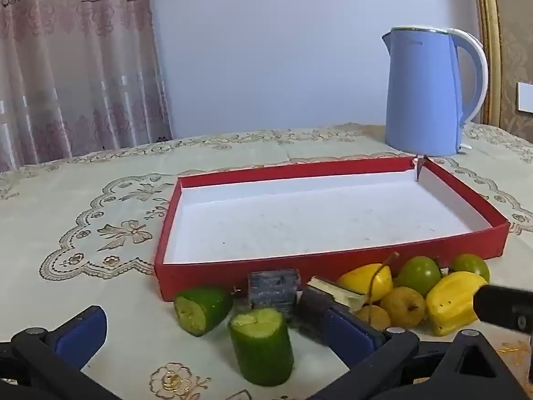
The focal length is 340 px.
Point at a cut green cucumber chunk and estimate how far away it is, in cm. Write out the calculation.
Location: (202, 307)
Edges: (177, 316), (232, 302)
Span in pixels = √((232 − 177)² + (316 − 302)²) = 57 px
Physical span ≈ 3.8 cm
Depth = focal length × physical span / span in pixels = 340 × 3.8 / 57 = 22.7 cm
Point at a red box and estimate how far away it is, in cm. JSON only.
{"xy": [309, 218], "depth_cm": 34.4}
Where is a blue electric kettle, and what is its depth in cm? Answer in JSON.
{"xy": [429, 115], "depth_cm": 48.7}
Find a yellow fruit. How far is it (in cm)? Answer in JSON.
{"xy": [357, 280], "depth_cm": 21.1}
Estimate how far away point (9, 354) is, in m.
0.082
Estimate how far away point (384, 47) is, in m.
0.971
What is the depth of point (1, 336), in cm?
22.5
